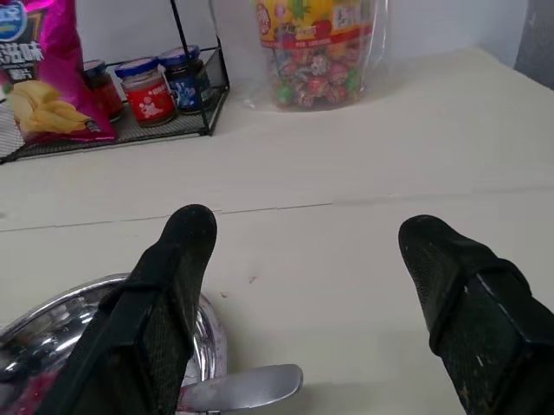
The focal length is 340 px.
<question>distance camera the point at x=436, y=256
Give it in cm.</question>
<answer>8.2cm</answer>
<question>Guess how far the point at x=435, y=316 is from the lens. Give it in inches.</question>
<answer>3.2in</answer>
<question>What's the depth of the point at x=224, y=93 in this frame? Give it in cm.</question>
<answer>54.3cm</answer>
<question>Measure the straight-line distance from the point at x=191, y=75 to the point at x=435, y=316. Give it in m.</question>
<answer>0.424m</answer>
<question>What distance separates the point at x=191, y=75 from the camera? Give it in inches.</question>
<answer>17.0in</answer>
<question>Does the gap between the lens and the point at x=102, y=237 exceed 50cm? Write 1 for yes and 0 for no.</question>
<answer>0</answer>
